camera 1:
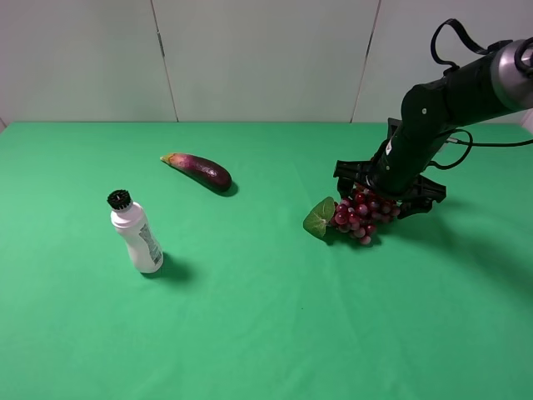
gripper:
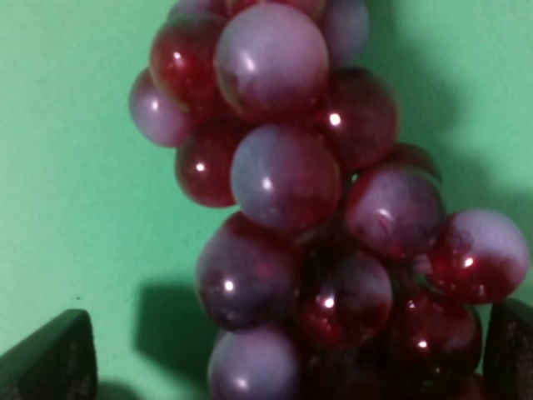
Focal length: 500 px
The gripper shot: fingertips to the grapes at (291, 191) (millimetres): 52
